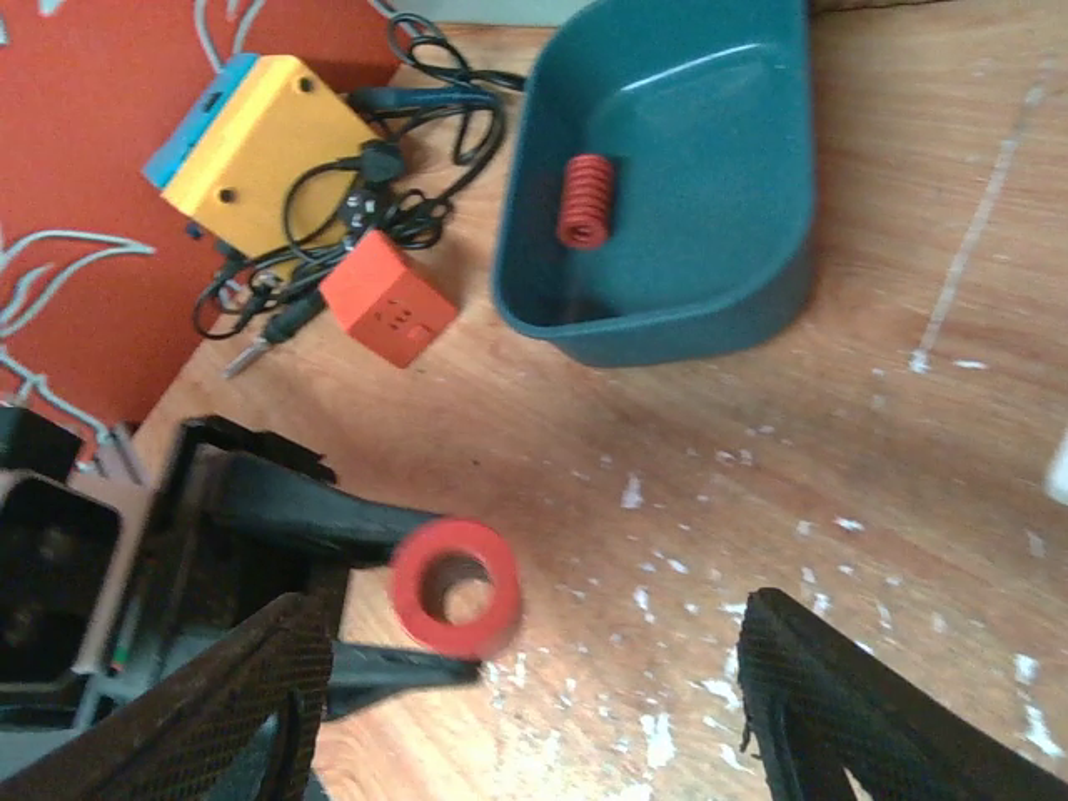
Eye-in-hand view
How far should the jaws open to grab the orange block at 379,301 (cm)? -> 8.0 centimetres
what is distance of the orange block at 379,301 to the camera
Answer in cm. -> 41.2 centimetres
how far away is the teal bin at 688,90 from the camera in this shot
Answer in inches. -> 16.5 inches
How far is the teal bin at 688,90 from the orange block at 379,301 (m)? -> 0.242 metres
